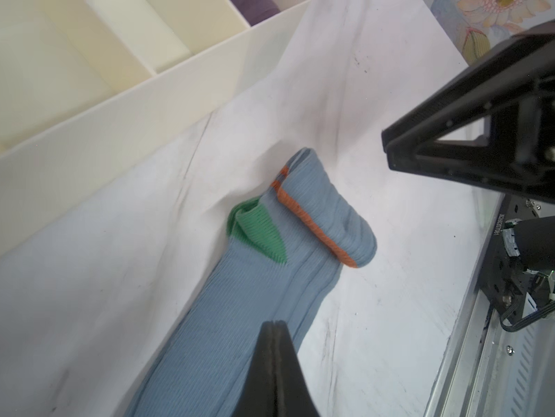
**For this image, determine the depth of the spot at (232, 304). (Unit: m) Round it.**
0.17 m

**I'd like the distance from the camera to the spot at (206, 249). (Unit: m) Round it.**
0.17 m

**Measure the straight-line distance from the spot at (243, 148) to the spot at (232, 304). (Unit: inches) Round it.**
5 in

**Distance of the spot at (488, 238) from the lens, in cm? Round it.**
33 cm

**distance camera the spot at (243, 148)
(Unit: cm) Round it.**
20 cm

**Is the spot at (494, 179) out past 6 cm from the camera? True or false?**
True

